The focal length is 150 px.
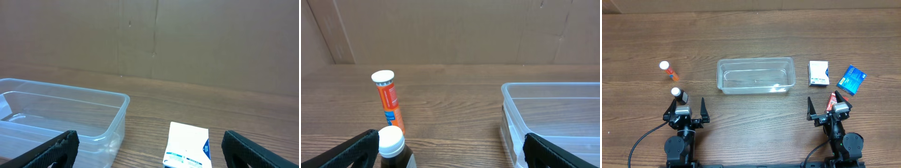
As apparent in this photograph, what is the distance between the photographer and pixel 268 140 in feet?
1.158

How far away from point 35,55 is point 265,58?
979 millimetres

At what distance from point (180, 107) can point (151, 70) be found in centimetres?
23.1

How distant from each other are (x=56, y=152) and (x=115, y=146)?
22.0cm

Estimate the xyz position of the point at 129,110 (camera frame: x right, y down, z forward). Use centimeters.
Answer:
(-5.3, 7.9, 43.5)

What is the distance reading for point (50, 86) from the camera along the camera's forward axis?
1.131ft

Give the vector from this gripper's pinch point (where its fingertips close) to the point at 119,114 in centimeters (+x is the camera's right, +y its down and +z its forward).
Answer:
(-4.8, 1.8, 16.5)

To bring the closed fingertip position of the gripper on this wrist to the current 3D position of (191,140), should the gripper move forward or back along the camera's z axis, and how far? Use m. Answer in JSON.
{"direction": "forward", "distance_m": 0.199}

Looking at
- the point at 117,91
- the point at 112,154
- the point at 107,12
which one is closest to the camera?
the point at 112,154

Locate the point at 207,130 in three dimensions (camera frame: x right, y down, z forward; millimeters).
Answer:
(124, 99, 318)

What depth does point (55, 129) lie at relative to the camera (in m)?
0.355

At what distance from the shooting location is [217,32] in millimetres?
537

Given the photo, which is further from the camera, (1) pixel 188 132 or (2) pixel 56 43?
(2) pixel 56 43

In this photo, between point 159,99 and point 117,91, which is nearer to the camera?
point 159,99

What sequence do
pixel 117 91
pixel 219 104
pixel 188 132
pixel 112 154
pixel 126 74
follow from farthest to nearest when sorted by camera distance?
pixel 126 74
pixel 117 91
pixel 219 104
pixel 188 132
pixel 112 154

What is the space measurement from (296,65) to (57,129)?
0.777 metres

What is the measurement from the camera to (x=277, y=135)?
1.216ft

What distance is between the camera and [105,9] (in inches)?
22.67

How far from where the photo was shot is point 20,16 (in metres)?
0.647

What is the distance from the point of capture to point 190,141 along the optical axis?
292mm

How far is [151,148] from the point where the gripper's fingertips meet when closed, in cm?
24.6

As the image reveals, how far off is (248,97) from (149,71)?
384 millimetres

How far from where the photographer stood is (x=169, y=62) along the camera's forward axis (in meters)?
0.611

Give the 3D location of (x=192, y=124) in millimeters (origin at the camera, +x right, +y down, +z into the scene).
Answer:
(115, 106, 395)

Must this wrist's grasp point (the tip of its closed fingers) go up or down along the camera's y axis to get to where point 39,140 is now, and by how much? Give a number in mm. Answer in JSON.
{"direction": "down", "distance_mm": 52}

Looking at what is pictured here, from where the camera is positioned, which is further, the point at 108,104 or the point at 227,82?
the point at 227,82

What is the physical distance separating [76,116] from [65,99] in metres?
0.052
